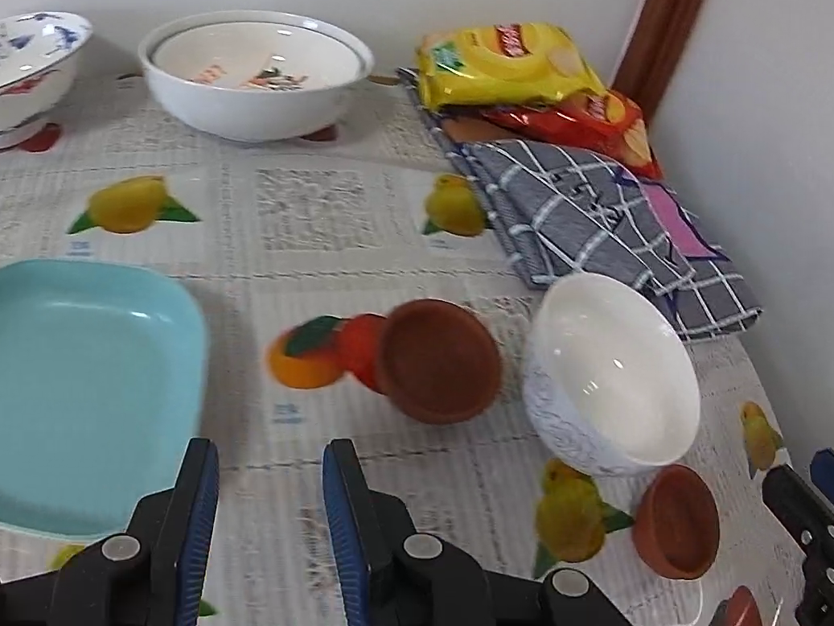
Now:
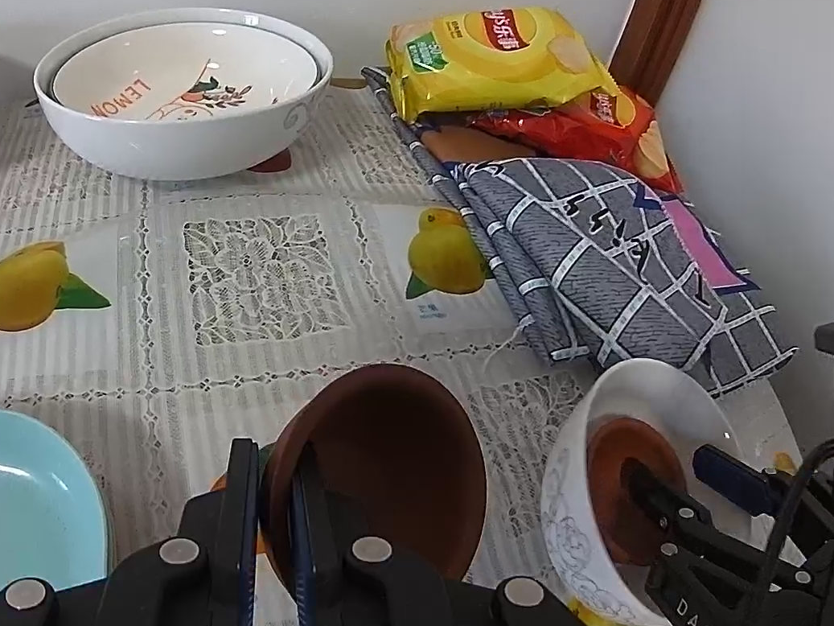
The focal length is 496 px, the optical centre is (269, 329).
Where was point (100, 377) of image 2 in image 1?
[192, 266]
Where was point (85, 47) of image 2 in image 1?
[177, 33]
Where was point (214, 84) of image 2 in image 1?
[276, 73]
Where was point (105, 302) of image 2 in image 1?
[196, 218]
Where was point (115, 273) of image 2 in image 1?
[203, 199]
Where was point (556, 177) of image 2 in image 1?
[546, 155]
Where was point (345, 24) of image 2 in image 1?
[384, 32]
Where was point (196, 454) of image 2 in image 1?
[265, 319]
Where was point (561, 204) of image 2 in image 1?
[548, 175]
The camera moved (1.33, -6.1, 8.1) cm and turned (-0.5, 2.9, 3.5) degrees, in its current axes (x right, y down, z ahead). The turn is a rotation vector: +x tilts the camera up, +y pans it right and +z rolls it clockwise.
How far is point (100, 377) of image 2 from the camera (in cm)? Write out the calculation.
Same point in image 1: (192, 266)
Lens distortion: too large to triangulate
Depth ≈ 22.0 cm
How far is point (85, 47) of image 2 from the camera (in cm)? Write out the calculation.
Same point in image 1: (177, 33)
Lens distortion: too large to triangulate
Depth ≈ 31.0 cm
